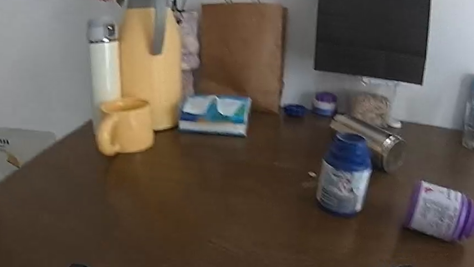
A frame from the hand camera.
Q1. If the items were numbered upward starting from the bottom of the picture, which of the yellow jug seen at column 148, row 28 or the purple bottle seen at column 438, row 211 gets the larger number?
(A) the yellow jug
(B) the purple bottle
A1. (A) the yellow jug

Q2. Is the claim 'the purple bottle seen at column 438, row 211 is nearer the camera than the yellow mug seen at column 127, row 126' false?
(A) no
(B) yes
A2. (A) no

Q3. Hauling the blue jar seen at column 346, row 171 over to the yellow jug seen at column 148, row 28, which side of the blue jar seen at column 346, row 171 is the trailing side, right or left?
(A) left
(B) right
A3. (B) right

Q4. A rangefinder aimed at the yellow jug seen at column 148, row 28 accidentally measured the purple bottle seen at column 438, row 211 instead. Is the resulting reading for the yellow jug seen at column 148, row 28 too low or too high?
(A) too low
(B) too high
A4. (A) too low

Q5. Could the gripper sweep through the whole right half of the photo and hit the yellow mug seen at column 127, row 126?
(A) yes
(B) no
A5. (B) no

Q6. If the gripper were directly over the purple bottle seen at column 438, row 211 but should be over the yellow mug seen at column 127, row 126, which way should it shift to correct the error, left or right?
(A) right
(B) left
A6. (B) left

